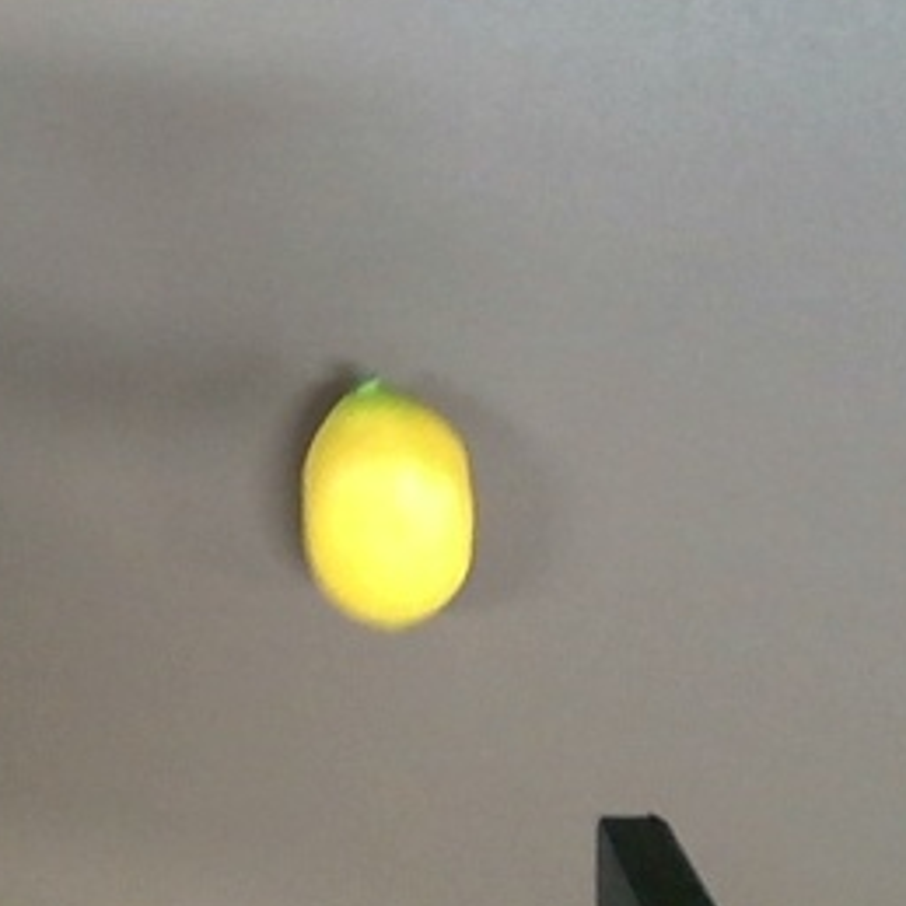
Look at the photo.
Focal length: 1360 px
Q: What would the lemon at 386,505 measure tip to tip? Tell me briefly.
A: Maybe 8.7 centimeters.
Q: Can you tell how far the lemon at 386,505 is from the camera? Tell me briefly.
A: Around 45.0 centimeters.
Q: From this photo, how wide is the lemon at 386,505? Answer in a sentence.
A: I'd put it at 6.1 centimeters.
